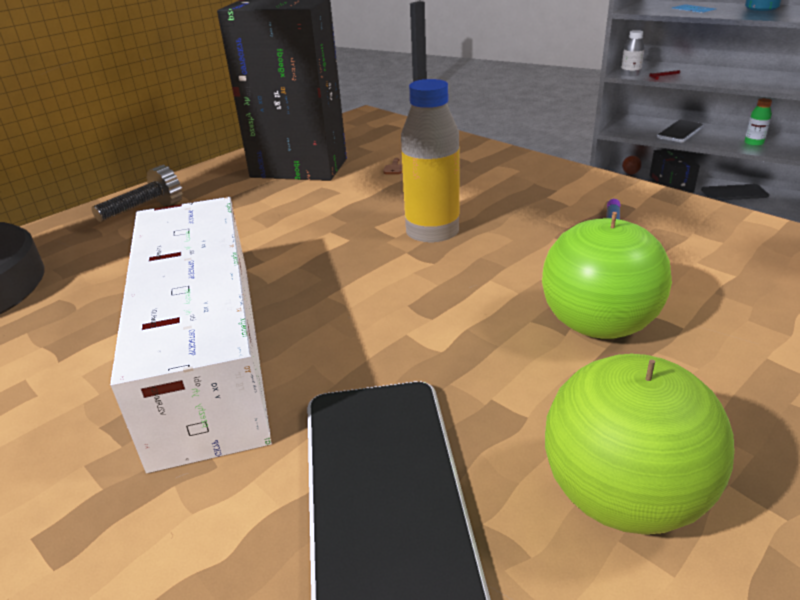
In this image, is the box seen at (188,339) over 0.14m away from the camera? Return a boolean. true
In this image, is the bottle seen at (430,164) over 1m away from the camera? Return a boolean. false
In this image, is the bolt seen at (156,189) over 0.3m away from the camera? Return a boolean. true
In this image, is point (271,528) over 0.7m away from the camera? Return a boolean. false
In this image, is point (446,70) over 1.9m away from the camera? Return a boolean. true
